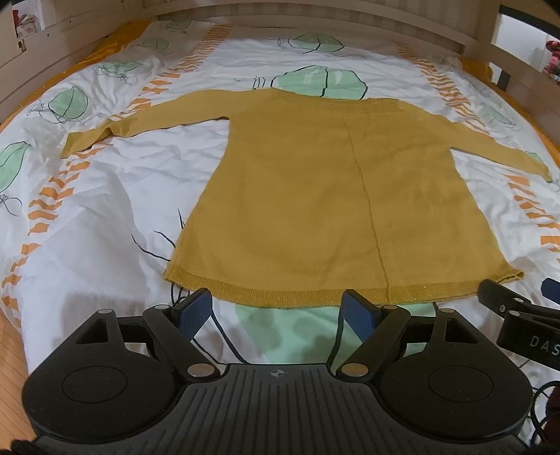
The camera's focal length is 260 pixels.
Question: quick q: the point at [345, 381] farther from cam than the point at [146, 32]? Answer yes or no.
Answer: no

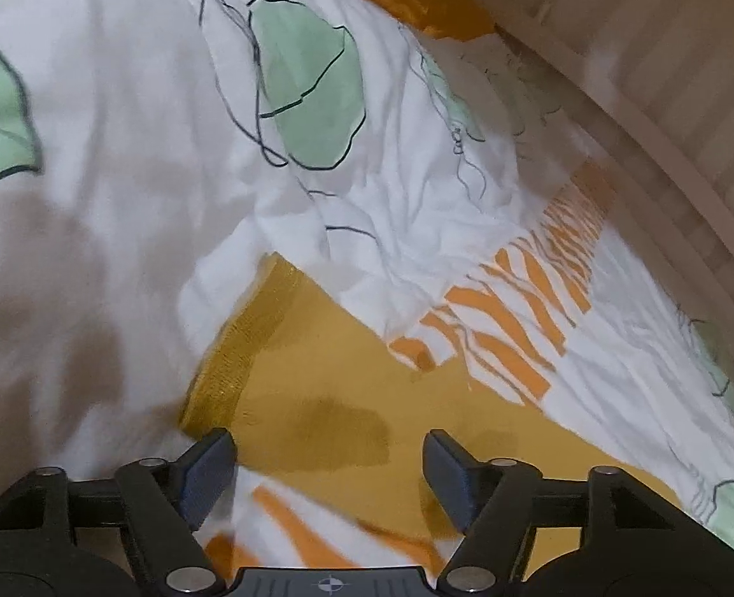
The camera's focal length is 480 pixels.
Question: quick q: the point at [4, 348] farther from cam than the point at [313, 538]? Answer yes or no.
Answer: no

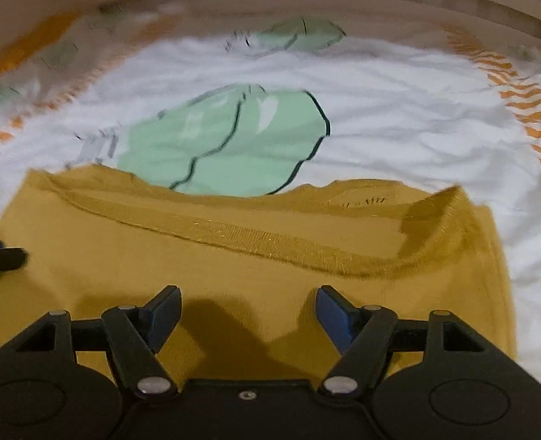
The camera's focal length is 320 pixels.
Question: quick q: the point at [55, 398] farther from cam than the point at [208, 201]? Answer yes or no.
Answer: no

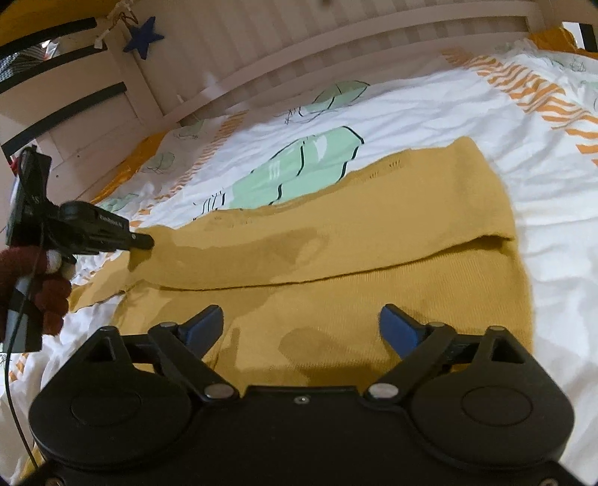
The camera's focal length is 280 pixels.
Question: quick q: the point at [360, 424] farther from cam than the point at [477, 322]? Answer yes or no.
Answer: no

